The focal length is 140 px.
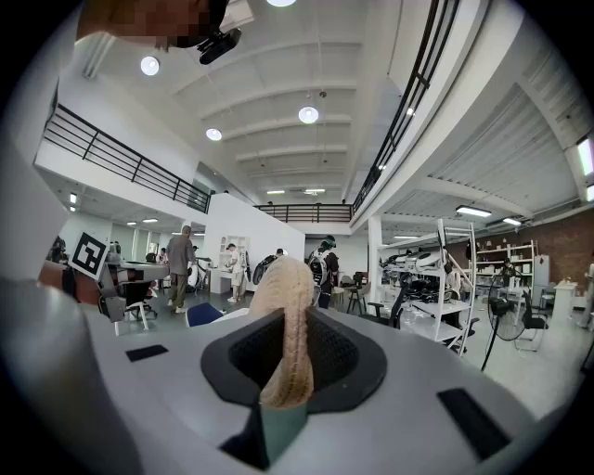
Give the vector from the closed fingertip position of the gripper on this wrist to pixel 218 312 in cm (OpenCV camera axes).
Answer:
(-75.2, 64.6, 104.7)

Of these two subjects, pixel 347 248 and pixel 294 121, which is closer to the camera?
pixel 294 121

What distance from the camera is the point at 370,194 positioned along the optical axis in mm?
2847

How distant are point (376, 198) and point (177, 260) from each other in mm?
4423

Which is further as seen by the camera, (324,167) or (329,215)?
(324,167)

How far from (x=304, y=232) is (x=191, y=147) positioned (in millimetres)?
5885

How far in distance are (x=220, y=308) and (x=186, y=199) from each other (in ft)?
13.49

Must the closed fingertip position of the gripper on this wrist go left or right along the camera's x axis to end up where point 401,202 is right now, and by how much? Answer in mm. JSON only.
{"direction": "right", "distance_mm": 2400}

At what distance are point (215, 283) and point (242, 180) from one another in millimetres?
5915

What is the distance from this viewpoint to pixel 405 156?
4.770 ft

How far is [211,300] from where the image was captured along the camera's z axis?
10.648 feet

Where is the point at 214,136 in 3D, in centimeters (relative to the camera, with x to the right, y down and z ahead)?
(-276.2, -340.8, 366.2)

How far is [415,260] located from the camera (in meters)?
1.73

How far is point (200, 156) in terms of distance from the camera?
4.71 meters

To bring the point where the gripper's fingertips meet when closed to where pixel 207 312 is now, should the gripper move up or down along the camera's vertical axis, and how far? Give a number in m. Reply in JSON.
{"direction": "down", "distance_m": 0.617}

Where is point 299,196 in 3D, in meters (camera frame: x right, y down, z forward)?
(0.093, -2.935, 9.360)

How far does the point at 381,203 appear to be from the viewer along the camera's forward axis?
2.48 metres

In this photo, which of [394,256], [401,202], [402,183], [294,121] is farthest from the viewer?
[294,121]

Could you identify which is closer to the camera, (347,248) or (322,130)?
(322,130)

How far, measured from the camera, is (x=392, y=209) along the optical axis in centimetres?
324.6

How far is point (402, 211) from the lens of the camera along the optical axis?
3.27m

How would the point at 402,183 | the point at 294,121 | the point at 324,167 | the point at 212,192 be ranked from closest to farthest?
1. the point at 402,183
2. the point at 294,121
3. the point at 212,192
4. the point at 324,167

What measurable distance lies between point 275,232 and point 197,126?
5514 millimetres

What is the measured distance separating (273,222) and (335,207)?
9.966 ft

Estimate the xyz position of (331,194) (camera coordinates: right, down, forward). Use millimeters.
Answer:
(2256, -2990, 8999)

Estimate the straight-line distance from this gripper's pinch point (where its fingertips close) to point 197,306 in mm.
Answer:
1372

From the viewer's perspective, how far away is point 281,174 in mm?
7686
